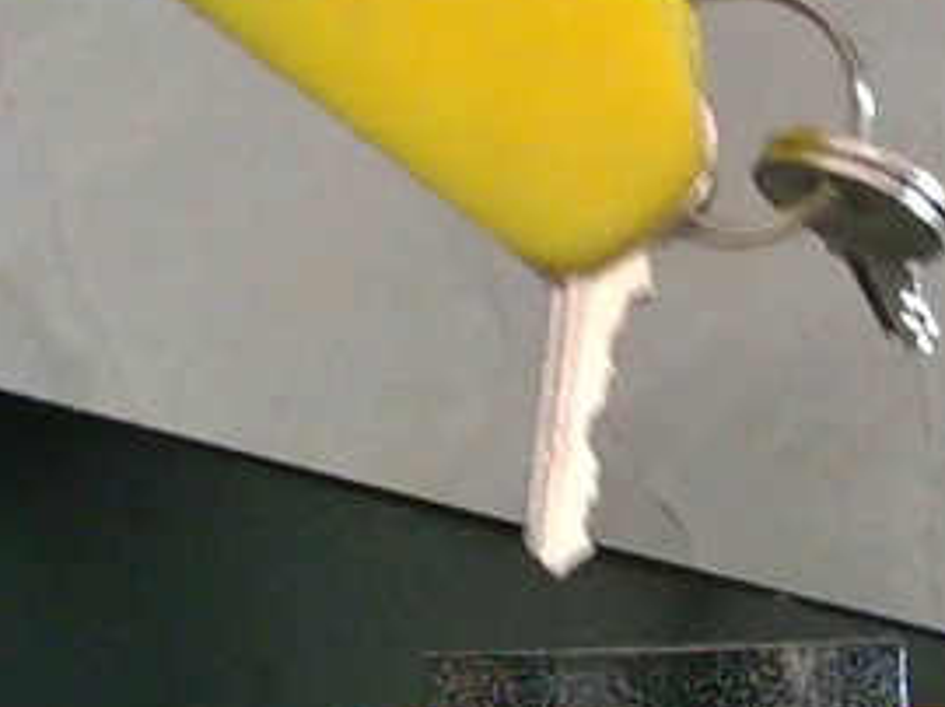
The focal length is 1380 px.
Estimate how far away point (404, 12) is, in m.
0.091
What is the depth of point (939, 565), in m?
0.286
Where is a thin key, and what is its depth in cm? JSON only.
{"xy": [593, 302], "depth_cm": 10.1}
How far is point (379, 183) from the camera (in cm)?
36.2
